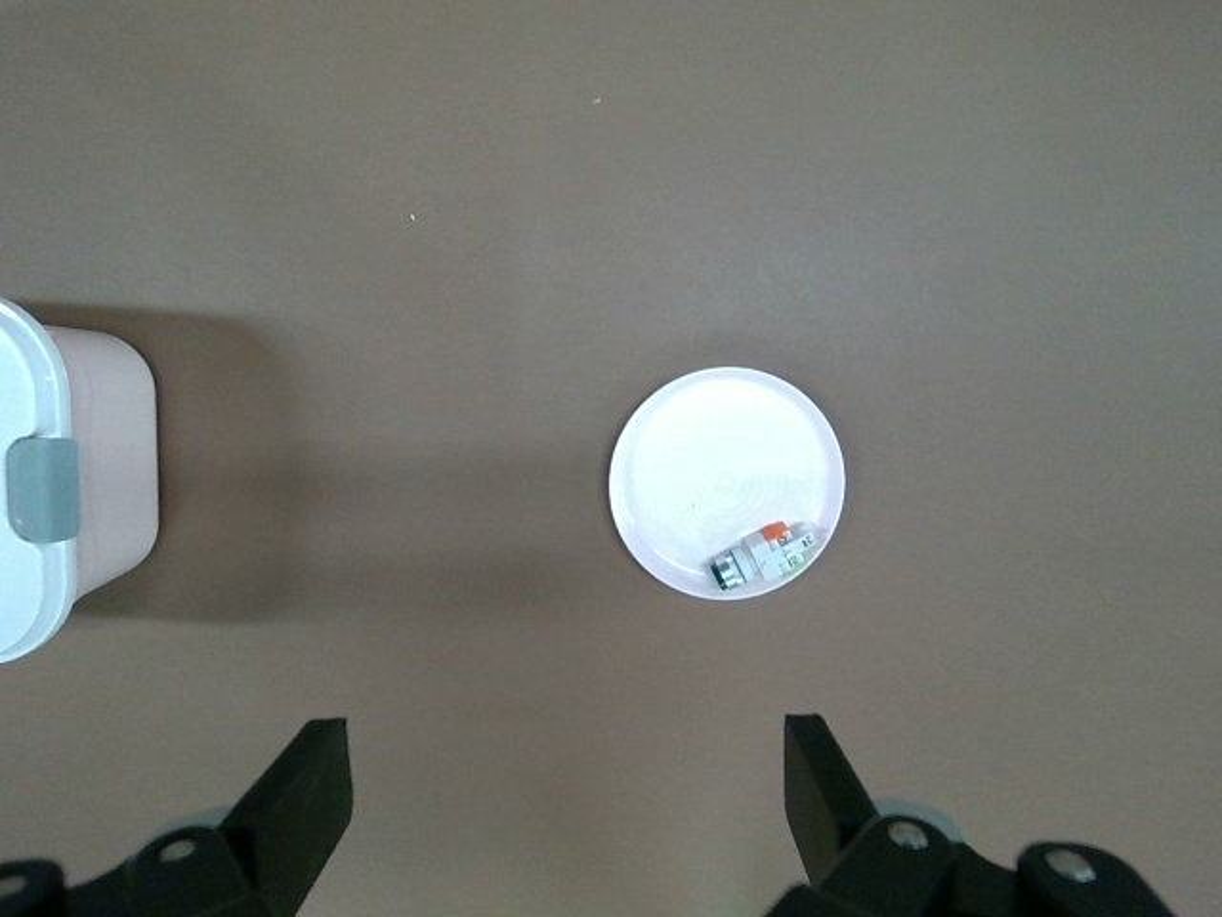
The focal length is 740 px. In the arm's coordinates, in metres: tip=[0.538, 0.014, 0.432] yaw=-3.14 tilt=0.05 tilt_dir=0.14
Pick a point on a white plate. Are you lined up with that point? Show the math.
White plate: pixel (728, 453)
Spot straight below the gripper: (622, 470)
Offset right in the image: about 0.084 m
Offset up in the image: about 0.012 m
Image right, in the arm's axes = (cos(yaw), sin(yaw)) = (cos(-3.14), sin(-3.14)) = (-1.000, -0.002)
Image up, in the arm's axes = (-sin(yaw), cos(yaw)) = (0.002, -1.000)
Move = offset right * image right + offset up * image up = 0.084 * (-1.000, -0.002) + 0.012 * (0.002, -1.000) = (-0.084, -0.012) m
Target = tip + move = (0.538, 0.014) + (-0.084, -0.012) = (0.454, 0.002) m
Distance to move = sqrt((-0.084)^2 + (-0.012)^2) = 0.085 m
Lined up (within 0.02 m)? 0.085 >= 0.02, so no
